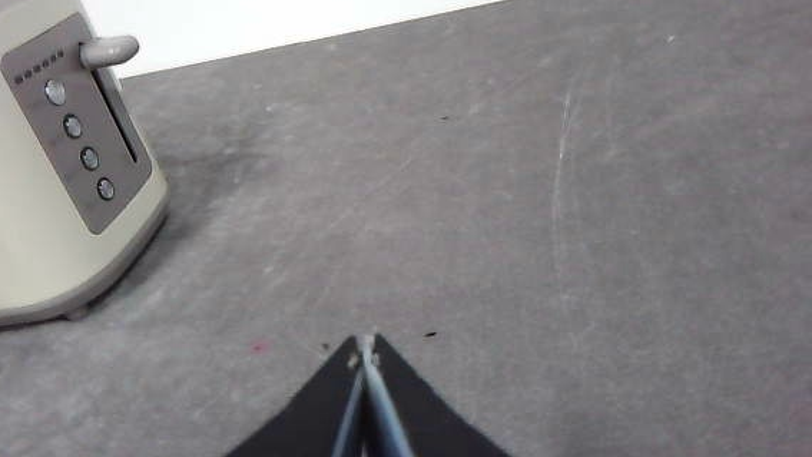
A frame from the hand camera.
required TCP move to reach the button seen at (x=56, y=93) (cm): left: 16.9, up: 1.2, forward: 25.4
the lever distance to camera (cm): 37.0
remaining fingertip advance to the toaster (cm): 22.4
TCP correction for the lever (cm): left: 15.1, up: 3.2
the toaster lateral displacement from the fingertips (cm): left: 17.6
